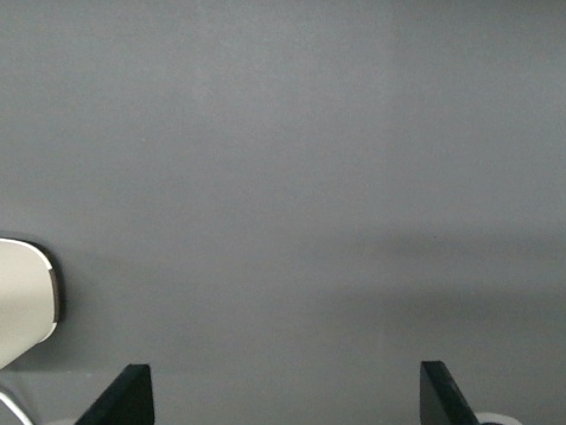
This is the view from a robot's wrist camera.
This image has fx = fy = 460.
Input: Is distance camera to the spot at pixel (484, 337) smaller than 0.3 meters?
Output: no
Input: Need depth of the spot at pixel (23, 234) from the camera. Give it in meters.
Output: 0.580 meters
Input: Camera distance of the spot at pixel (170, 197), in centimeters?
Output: 55.1 centimeters
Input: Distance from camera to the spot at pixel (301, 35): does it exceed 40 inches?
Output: no
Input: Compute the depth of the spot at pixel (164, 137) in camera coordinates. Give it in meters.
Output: 0.538 meters
